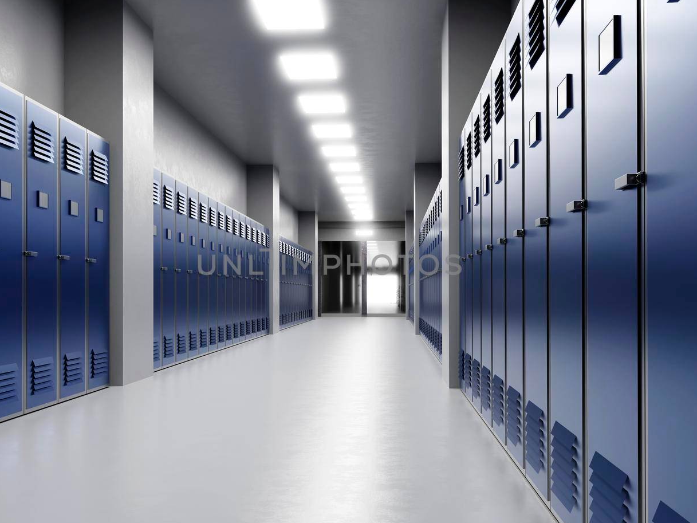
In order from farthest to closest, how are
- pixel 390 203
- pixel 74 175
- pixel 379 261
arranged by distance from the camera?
pixel 379 261 > pixel 390 203 > pixel 74 175

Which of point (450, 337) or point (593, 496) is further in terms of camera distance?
point (450, 337)

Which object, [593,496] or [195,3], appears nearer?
[593,496]

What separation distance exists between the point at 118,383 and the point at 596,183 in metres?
5.51

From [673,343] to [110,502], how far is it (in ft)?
7.86

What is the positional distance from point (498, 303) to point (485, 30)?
3.82 m

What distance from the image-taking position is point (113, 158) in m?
6.20

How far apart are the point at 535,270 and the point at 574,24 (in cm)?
115

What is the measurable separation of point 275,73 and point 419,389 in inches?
202

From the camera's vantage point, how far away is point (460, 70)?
633 cm

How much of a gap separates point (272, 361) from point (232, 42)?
443 centimetres

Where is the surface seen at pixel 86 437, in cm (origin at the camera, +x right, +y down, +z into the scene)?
(-179, 120, 379)

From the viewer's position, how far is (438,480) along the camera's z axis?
2.98 m

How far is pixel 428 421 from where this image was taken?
4.42 meters

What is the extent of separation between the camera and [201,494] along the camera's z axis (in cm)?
269

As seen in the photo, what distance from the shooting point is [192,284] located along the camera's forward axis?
8.63 metres

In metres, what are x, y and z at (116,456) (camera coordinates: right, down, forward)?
(-1.39, 1.17, 3.32)

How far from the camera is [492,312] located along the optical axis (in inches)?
160

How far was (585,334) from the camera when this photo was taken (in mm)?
2152

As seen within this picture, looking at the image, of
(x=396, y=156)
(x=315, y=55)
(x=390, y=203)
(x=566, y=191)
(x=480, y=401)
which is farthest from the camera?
(x=390, y=203)

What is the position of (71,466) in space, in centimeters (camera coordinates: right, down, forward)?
(-156, 115, 313)

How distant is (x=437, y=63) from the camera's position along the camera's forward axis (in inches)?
321

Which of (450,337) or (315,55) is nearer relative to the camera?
(450,337)
